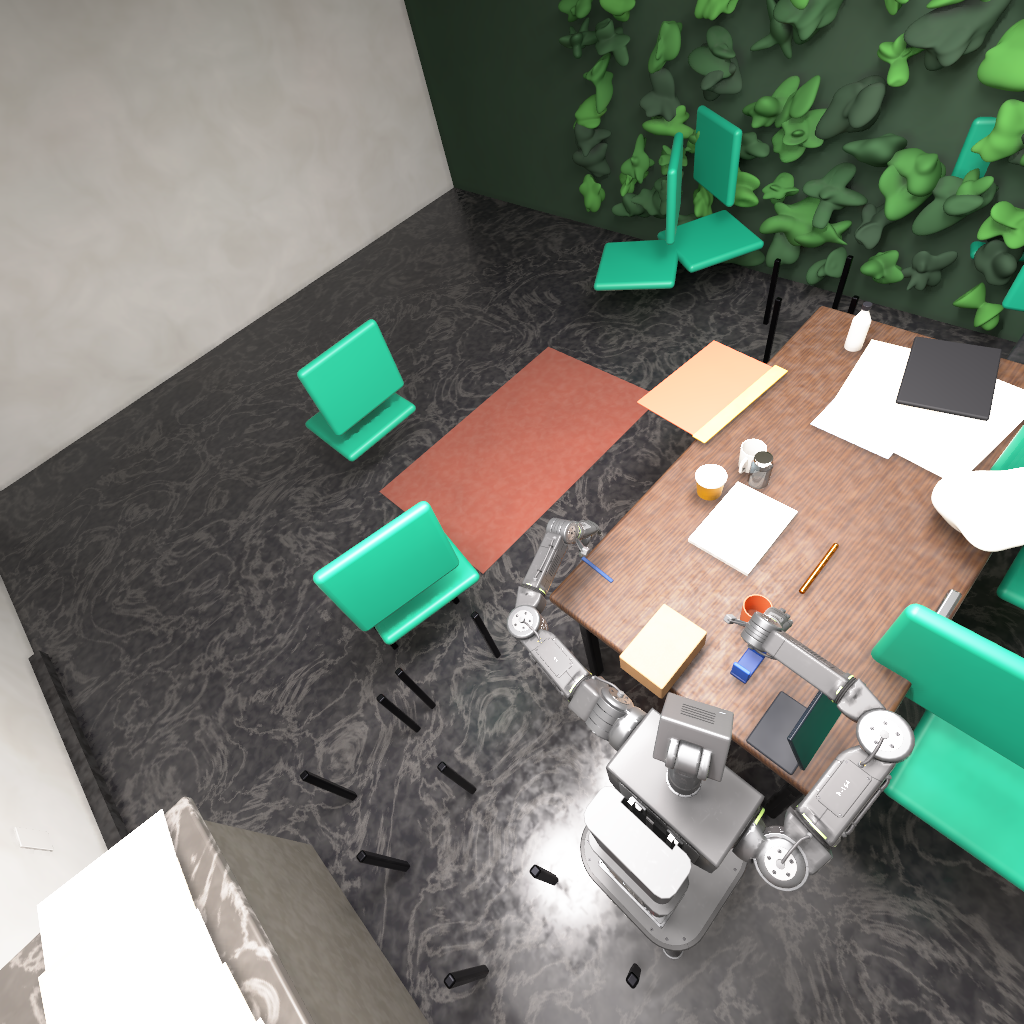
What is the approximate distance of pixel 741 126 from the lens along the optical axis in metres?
3.278

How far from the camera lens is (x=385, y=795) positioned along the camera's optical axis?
2.323m

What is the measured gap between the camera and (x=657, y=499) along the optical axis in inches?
79.89

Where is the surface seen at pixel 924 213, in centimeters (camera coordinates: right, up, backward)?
(205.2, 148.5, -280.7)

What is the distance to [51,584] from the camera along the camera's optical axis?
134.22 inches

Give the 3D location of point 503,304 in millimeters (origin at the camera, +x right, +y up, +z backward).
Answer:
(-63, 1538, -4182)

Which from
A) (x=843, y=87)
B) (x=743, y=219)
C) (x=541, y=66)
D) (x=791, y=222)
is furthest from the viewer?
(x=541, y=66)

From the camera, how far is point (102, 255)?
3818mm

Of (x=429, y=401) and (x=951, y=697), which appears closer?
(x=951, y=697)

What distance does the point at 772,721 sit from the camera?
1524 millimetres

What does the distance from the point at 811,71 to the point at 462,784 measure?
3.756 m

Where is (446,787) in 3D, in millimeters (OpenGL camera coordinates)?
(-266, -1120, -2295)

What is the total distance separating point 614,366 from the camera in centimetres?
355.5

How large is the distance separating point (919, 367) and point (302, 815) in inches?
118.20

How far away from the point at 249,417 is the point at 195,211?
5.132ft

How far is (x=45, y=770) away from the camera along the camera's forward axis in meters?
2.430

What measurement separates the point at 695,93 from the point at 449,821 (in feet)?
13.373

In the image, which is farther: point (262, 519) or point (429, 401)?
point (429, 401)

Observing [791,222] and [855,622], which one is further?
[791,222]

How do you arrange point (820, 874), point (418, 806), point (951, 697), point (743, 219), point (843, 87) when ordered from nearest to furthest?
1. point (951, 697)
2. point (820, 874)
3. point (418, 806)
4. point (843, 87)
5. point (743, 219)

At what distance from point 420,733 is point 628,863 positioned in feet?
5.219

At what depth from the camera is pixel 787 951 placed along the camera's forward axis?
180.5cm

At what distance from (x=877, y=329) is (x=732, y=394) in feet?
2.239
